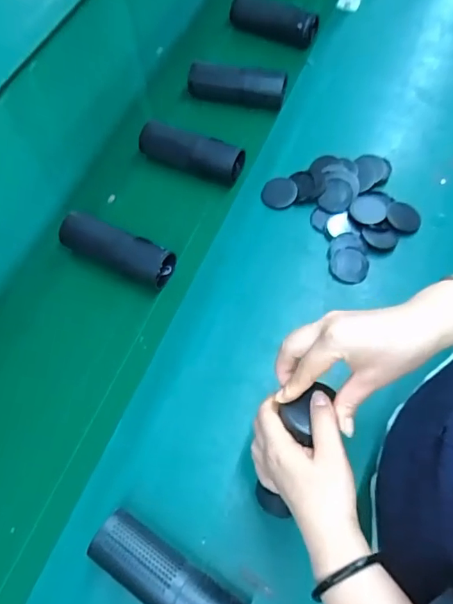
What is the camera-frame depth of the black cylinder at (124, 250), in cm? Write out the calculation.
Edge pixels: (61, 223), (171, 276)
Physical span across the view ≈ 16.6 cm
Apparent span = sqrt((171 - 61)^2 + (276 - 223)^2) = 122 px
Focal length ≈ 480 px
Distance from the camera = focal length * physical span / apparent span = 480 * 16.6 / 122 = 65.3 cm
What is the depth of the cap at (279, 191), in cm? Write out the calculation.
Edge pixels: (260, 193), (298, 193)
Physical span across the view ≈ 5.5 cm
Apparent span = 298 - 260 = 38 px
Distance from the camera = focal length * physical span / apparent span = 480 * 5.5 / 38 = 69.5 cm
